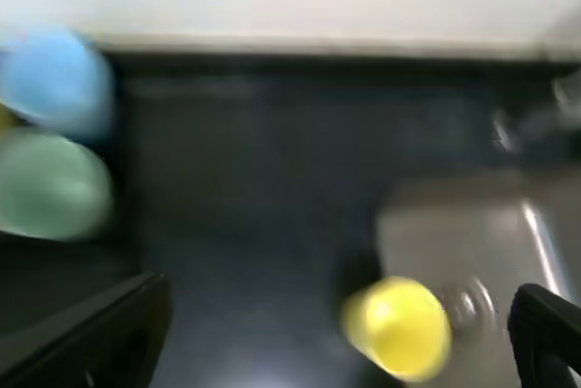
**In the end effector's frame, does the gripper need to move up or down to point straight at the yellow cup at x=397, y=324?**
Down.

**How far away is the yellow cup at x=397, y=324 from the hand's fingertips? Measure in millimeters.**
251mm.

